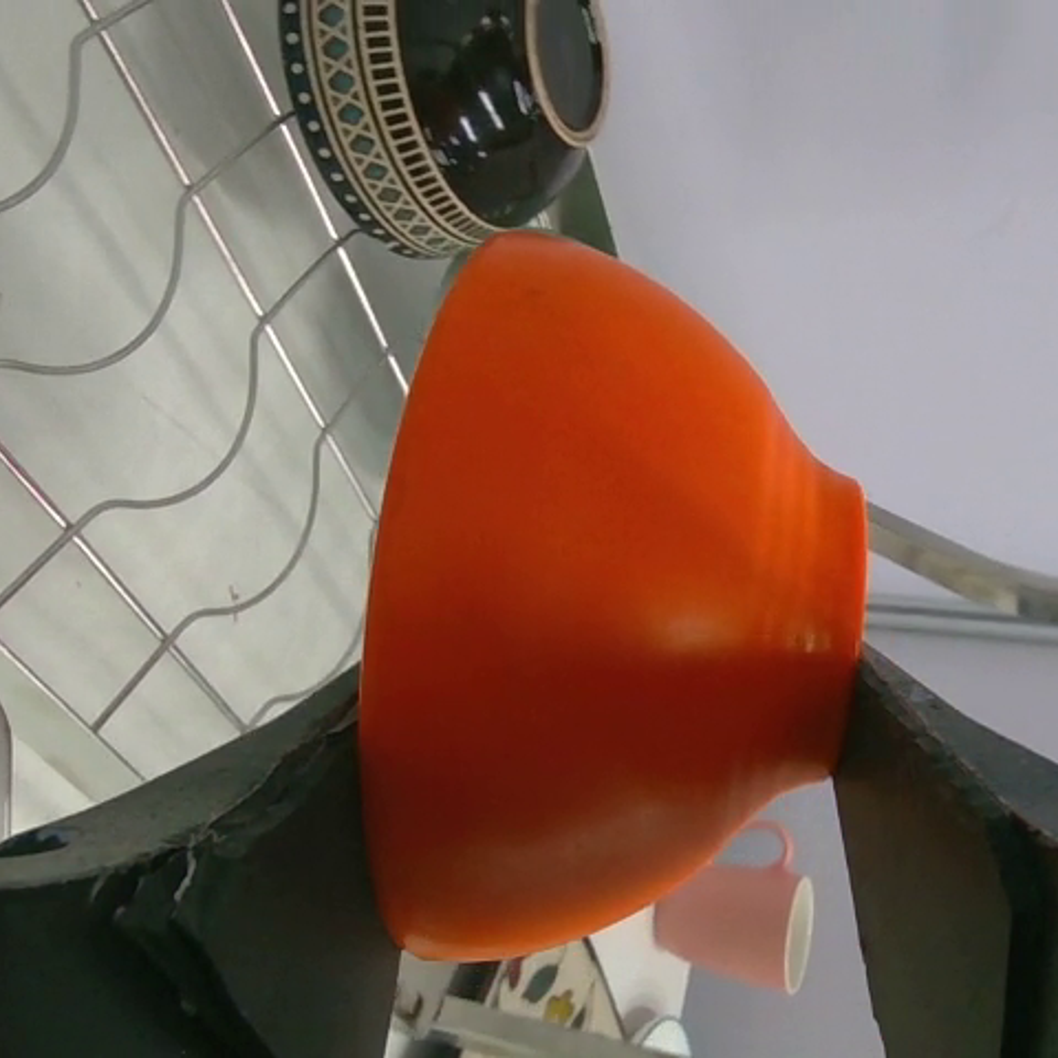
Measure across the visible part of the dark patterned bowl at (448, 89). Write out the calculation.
Actual span ≈ 9.7 cm
Opposite edges: (303, 128), (598, 128)
Apparent span = 598 - 303 = 295 px
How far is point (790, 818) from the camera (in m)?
0.863
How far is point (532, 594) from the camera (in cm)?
10.4
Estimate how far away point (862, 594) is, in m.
0.128
